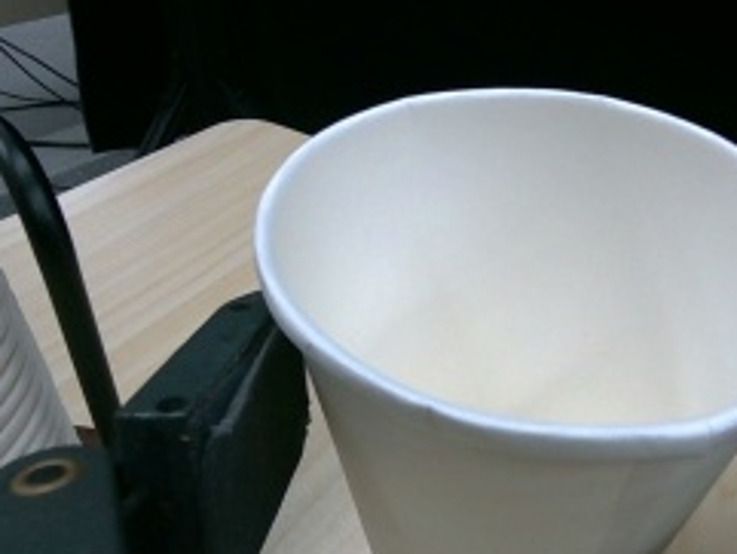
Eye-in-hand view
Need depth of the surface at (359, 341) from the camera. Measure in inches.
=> It's 4.0 in away.
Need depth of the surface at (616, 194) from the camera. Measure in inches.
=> It's 3.9 in away.
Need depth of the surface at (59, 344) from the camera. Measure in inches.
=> It's 11.1 in away.
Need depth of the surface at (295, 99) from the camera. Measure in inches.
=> It's 37.1 in away.
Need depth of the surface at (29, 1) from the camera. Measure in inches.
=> It's 57.7 in away.
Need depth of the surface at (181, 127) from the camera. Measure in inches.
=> It's 41.3 in away.
